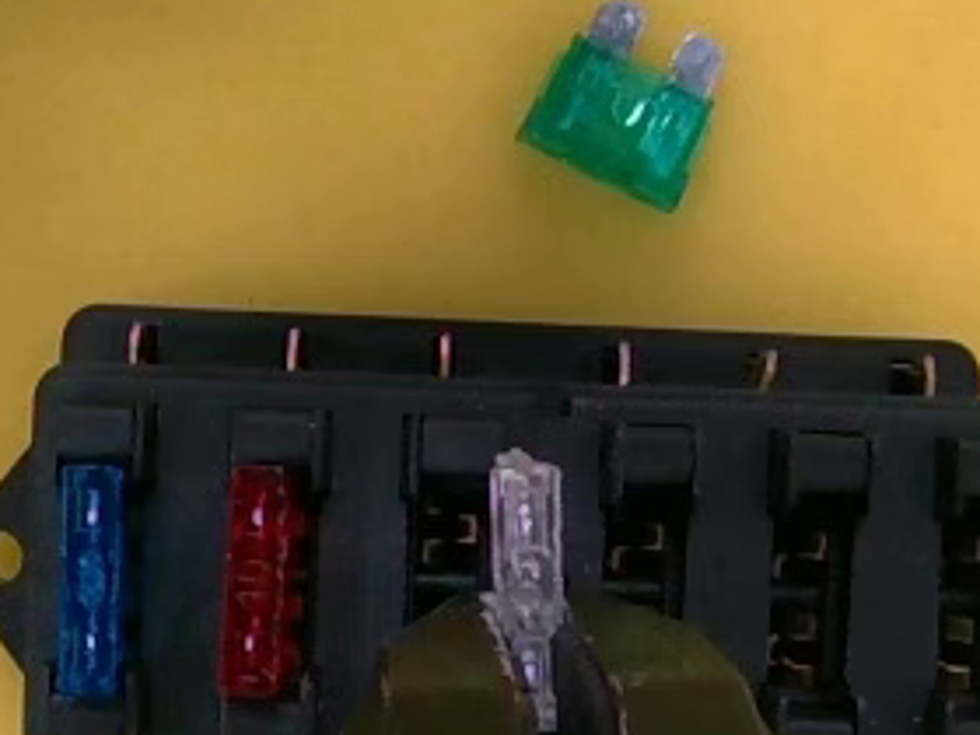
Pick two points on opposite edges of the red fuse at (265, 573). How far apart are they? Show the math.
Actual size ≈ 2.0 cm
Edge pixels: (259, 703), (270, 468)
Size in the image = √((270 - 259)² + (703 - 468)²) = 235 px
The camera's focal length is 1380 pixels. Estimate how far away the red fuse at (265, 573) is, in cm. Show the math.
Depth = focal length · actual size / size in the image = 1380 · 2.0 / 235 = 11.7 cm
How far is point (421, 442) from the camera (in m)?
0.12
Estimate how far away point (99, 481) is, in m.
0.12
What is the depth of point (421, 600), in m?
0.12
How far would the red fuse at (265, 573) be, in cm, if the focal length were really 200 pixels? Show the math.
Depth = focal length · actual size / size in the image = 200 · 2.0 / 235 = 1.7 cm
